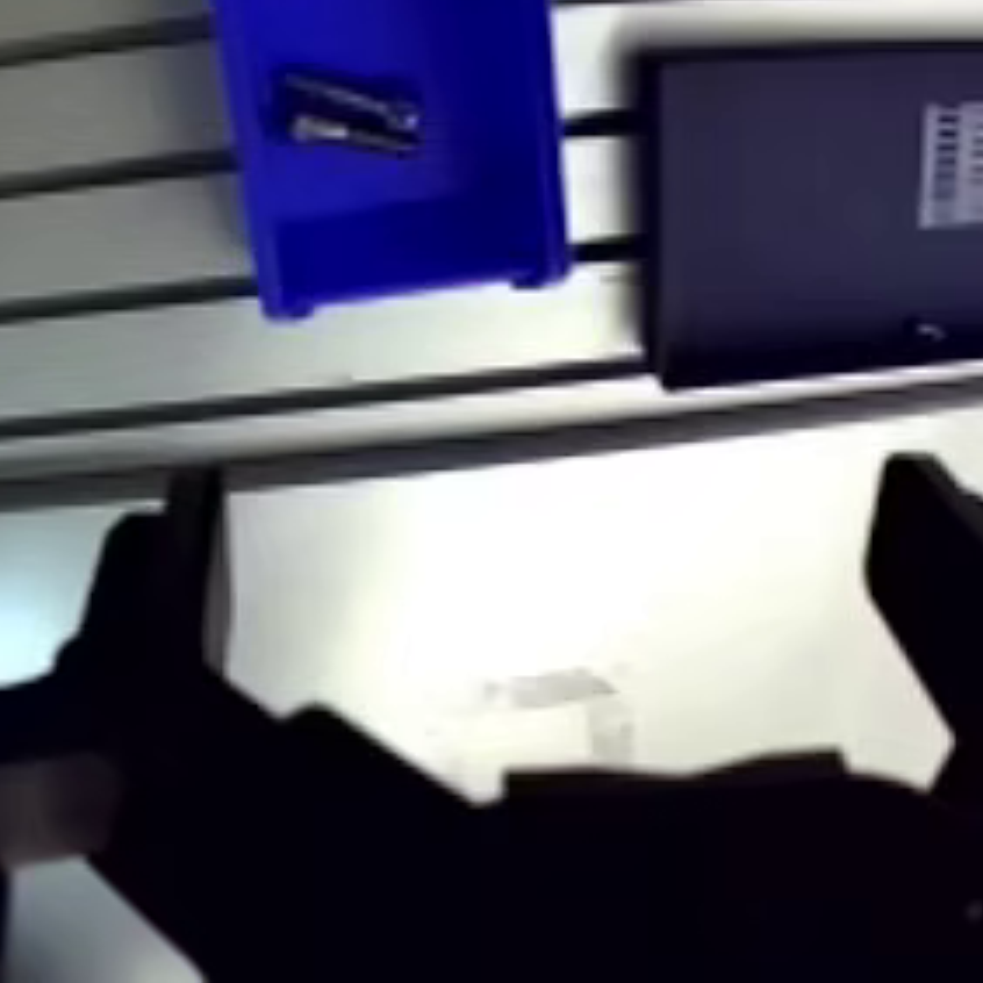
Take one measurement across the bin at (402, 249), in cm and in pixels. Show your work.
Actual size ≈ 10.3 cm
Opposite edges: (223, 85), (552, 41)
Size in pixels = √((552 - 223)² + (85 - 41)²) = 332 px
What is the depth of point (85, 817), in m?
0.125
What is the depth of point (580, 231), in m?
0.504
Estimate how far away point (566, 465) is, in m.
0.528
